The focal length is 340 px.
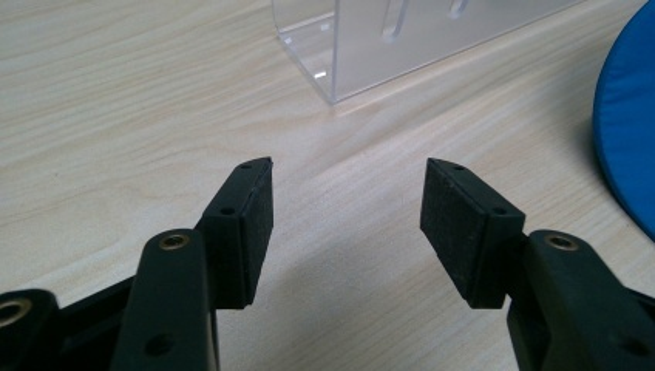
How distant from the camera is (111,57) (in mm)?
187

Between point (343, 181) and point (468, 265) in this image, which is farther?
point (343, 181)

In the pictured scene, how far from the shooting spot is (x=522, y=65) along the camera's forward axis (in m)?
0.192

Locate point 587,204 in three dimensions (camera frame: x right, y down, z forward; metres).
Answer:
(0.114, 0.008, 0.145)

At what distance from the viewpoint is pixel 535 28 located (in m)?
0.210

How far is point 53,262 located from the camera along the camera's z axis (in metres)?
0.127

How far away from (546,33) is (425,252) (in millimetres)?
175

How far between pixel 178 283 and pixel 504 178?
0.467ft

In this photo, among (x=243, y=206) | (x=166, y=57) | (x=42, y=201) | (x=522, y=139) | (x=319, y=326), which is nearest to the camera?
(x=243, y=206)

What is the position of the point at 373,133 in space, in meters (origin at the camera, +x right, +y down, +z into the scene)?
(0.022, -0.025, 0.163)

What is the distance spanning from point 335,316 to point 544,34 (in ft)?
0.697

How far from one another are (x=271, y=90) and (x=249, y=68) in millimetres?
21

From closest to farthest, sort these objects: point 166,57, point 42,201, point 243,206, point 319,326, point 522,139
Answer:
point 243,206 → point 319,326 → point 42,201 → point 522,139 → point 166,57

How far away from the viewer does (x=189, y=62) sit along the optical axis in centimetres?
18.7

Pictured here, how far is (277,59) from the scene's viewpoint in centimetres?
18.9

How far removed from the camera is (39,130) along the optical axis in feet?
0.523

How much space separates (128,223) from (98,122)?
62 mm

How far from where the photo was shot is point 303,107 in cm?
17.1

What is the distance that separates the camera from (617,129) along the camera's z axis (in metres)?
0.149

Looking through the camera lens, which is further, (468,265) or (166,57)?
(166,57)

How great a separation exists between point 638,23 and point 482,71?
2.53 inches

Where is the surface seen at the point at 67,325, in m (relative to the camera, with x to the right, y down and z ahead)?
(-0.049, 0.026, 0.063)

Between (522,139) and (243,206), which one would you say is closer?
(243,206)
